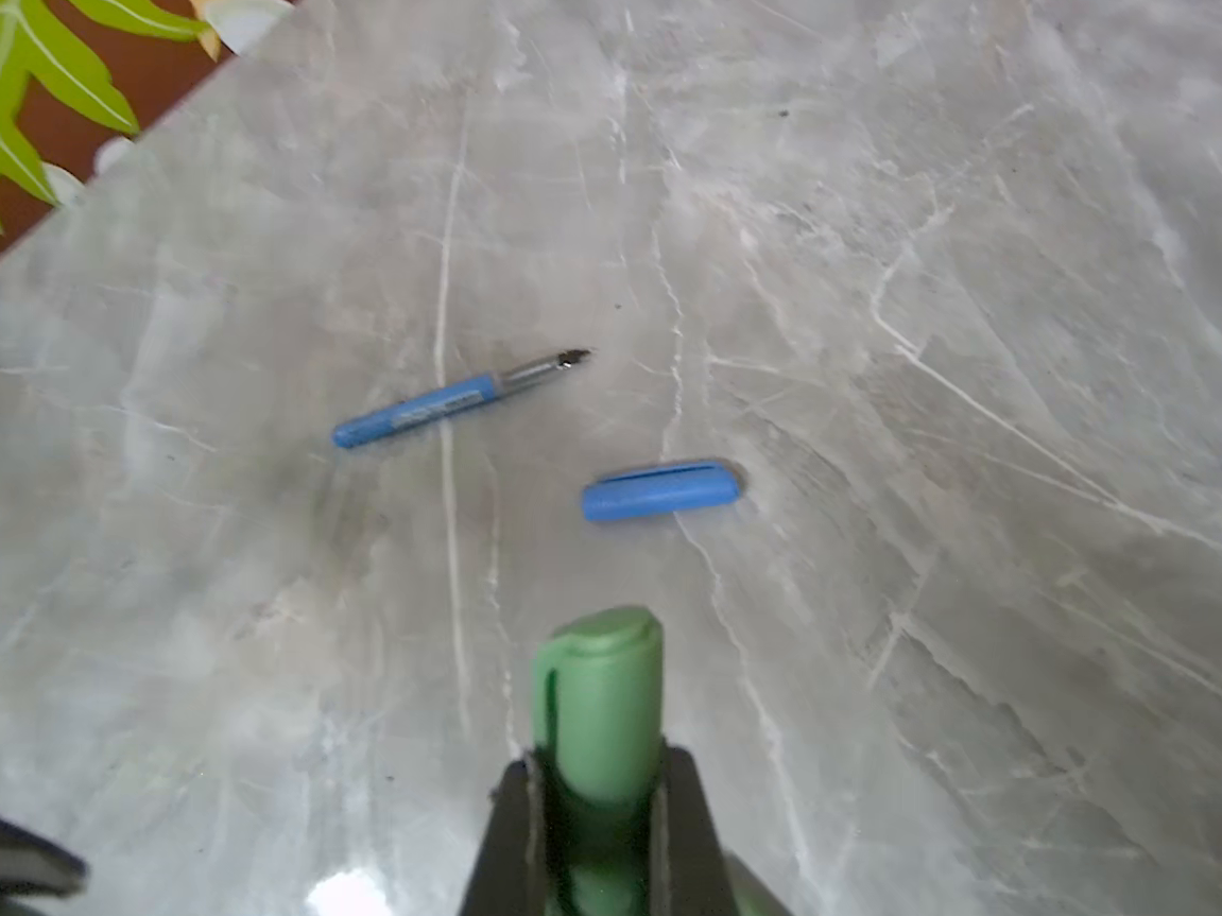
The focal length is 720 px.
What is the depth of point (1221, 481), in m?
0.224
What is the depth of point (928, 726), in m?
0.217
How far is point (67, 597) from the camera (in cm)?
33.7
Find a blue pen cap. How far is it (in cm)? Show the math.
Position in the image: (682, 486)
Opposite edges: (582, 501), (736, 478)
Size in pixels = √((736 - 582)² + (501 - 478)²) = 156 px
True size ≈ 5.8 cm
Distance = focal length × true size / size in pixels = 720 × 5.8 / 156 = 26.8 cm
